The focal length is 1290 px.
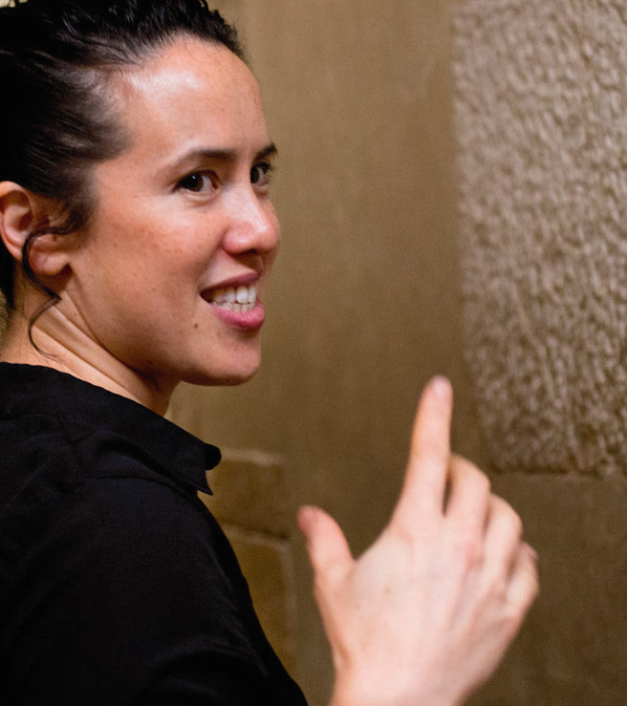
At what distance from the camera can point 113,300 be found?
1.11 m

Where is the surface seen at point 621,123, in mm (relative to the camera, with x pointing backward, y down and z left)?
(-1680, -295, -395)

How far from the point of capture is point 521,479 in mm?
1932

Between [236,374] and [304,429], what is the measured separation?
5.08ft

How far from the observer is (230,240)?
1.12 m

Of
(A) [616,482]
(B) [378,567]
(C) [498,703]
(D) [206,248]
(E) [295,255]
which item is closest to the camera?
(B) [378,567]

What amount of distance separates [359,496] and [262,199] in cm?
129

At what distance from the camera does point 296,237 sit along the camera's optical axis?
8.88 ft

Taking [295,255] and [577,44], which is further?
[295,255]

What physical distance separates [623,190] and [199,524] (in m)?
0.98

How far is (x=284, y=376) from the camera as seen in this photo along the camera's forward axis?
2805mm

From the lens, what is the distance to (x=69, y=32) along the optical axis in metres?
1.13

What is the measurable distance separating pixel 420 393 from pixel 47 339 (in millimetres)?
1128

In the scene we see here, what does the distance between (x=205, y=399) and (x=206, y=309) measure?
2.19 meters

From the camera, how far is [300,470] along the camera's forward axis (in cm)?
271

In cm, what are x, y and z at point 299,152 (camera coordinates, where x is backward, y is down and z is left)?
(-267, -42, 3)

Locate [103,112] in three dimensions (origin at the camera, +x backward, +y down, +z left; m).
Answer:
(-1.09, -0.21, 0.18)

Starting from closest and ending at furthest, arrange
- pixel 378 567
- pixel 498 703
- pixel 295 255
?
pixel 378 567 < pixel 498 703 < pixel 295 255

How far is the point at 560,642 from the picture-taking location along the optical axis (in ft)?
6.15

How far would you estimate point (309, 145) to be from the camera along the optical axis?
2.62m

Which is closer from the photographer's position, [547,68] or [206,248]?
[206,248]

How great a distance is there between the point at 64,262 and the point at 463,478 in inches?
19.2
